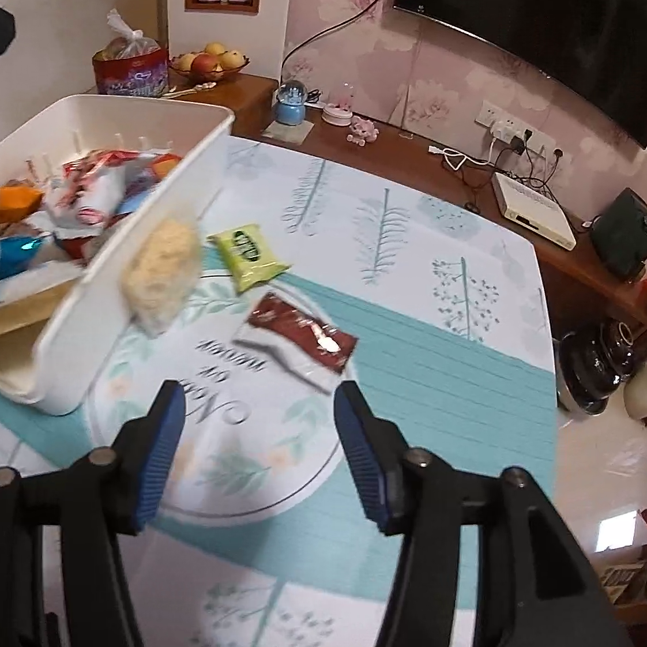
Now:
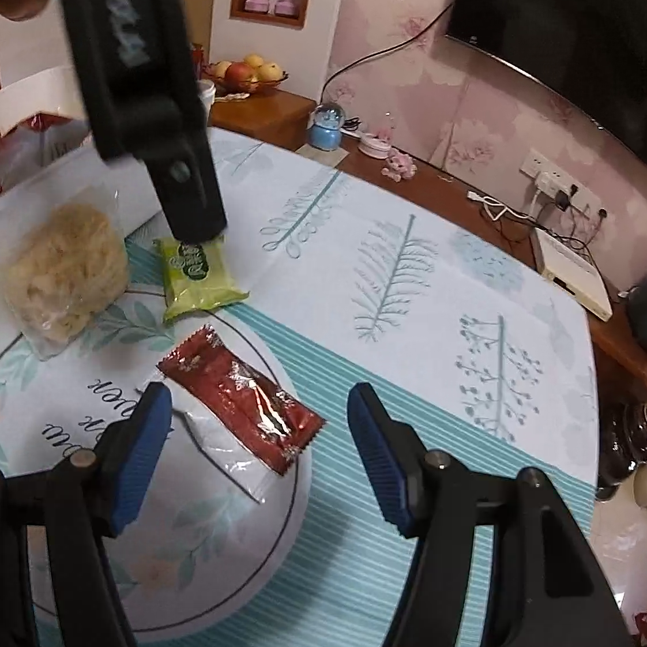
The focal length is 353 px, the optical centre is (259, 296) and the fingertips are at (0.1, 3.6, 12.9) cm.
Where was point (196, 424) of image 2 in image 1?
[281, 353]
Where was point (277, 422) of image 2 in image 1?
[329, 344]
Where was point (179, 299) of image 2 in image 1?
[245, 276]
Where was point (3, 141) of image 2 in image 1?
[87, 178]
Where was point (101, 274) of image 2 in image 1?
[192, 267]
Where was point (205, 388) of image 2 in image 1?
[281, 330]
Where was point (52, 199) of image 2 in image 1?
[153, 219]
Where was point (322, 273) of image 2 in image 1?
[332, 243]
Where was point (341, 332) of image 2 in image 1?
[353, 282]
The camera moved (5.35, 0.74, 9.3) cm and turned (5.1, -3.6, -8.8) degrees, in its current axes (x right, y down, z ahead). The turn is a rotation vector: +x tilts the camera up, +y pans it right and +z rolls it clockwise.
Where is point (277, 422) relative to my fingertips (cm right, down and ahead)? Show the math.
Same point in image 1: (329, 344)
Lens distortion: small
Without the rotation = (329, 344) rotated by (-5.1, 3.6, 8.8) degrees = (343, 390)
Disparity in x = 343 - 277 = 66 px
Pixels from centre = 343 - 259 = 84 px
Depth = (focal length * move right - pixels from centre * move ahead) / disparity = (353 * 5.35 - 84 * 9.3) / 66 = (1888.55 - 781.2) / 66 = 1107.35 / 66 = 16.8 cm
Right of the camera ≈ 0.9 cm
Down from the camera ≈ 6.3 cm
Offset = (right, down, depth) - fingertips = (0.9, 6.3, 16.8) - (0.1, 3.6, 12.9) = (0.8, 2.7, 3.9) cm
Between the fingers? no
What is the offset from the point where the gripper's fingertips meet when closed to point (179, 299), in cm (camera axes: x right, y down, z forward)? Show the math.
Same point in image 1: (245, 276)
Lens distortion: small
Without the rotation = (245, 276) rotated by (-5.1, 3.6, 8.8) degrees = (268, 307)
Disparity in x = 268 - 179 = 89 px
Pixels from centre = 268 - 259 = 9 px
Depth = (focal length * move right - pixels from centre * move ahead) / disparity = (353 * 5.35 - 9 * 9.3) / 89 = (1888.55 - 83.7) / 89 = 1804.85 / 89 = 20.3 cm
Right of the camera = (x - centre x) * depth / focal length = (179 - 259) * 20.3 / 353 = -4.6 cm
Down from the camera = (y - centre y) * depth / focal length = (299 - 296) * 20.3 / 353 = 0.2 cm
Offset = (right, down, depth) - fingertips = (-4.6, 0.2, 20.3) - (0.1, 3.6, 12.9) = (-4.7, -3.4, 7.4) cm
Between the fingers? no
